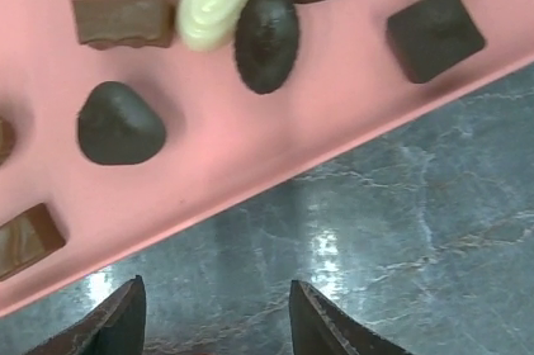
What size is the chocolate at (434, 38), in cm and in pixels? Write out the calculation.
Real size: about 2.6 cm
Edge pixels: (414, 3), (451, 67)
Size in the image = sqrt((451 - 414)^2 + (67 - 3)^2) = 74 px
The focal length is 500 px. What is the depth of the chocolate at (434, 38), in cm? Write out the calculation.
Depth = focal length * real size / size in the image = 500 * 2.6 / 74 = 17.6 cm
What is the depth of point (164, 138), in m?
0.191
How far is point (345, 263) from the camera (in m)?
0.207
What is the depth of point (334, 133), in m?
0.199
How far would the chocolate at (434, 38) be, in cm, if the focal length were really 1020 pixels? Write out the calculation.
Depth = focal length * real size / size in the image = 1020 * 2.6 / 74 = 35.8 cm
